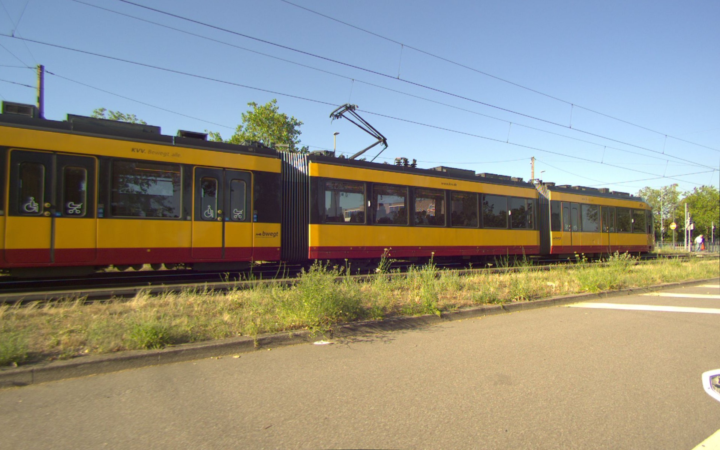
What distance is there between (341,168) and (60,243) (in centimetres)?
728

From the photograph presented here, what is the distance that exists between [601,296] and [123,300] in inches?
410

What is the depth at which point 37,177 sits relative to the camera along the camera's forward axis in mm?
7866

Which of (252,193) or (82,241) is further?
(252,193)

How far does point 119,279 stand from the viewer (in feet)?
33.8

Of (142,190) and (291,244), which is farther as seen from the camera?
(291,244)

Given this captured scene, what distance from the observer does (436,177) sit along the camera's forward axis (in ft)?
45.2

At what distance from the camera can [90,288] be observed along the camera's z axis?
8755 millimetres

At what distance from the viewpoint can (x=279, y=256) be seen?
10595 millimetres

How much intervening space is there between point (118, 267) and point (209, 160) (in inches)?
129

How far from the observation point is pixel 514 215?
52.7ft

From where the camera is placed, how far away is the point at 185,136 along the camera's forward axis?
32.1ft

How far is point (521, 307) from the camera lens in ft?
22.8

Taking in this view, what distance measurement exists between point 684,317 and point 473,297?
359 centimetres

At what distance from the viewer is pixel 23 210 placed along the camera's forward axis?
9036 millimetres

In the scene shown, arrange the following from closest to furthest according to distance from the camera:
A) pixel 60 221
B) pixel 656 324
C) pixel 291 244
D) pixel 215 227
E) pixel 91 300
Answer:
pixel 656 324
pixel 91 300
pixel 60 221
pixel 215 227
pixel 291 244

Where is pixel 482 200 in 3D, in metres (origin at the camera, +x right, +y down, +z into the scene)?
(5.13, -1.12, 15.78)

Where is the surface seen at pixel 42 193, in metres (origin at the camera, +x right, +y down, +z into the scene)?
(-6.88, -0.71, 7.92)

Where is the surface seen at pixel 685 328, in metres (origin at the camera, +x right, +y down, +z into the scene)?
(4.99, 1.50, 5.72)

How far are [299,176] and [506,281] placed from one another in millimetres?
6365

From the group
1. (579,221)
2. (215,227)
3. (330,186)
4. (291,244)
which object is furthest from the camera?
(579,221)

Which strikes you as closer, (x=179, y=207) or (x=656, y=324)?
(x=656, y=324)

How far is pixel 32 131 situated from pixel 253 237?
17.0ft
